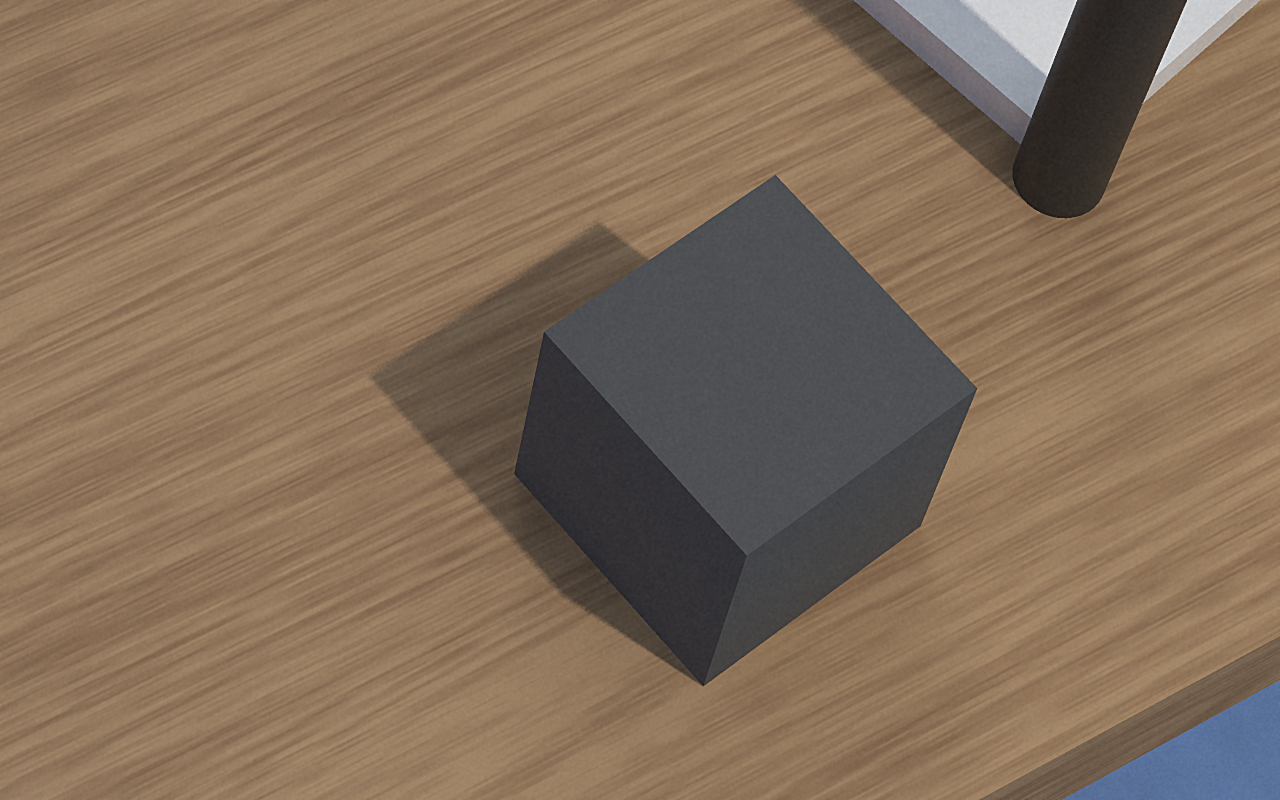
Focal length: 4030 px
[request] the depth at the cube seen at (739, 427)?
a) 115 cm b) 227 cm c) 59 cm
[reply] c
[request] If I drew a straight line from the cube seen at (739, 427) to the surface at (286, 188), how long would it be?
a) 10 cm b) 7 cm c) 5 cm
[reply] a
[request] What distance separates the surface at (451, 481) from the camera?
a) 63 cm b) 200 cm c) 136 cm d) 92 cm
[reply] a
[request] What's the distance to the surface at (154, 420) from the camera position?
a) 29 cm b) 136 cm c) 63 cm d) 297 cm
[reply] c
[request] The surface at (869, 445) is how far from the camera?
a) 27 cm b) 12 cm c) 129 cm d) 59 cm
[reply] d
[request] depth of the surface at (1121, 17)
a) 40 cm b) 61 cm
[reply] b
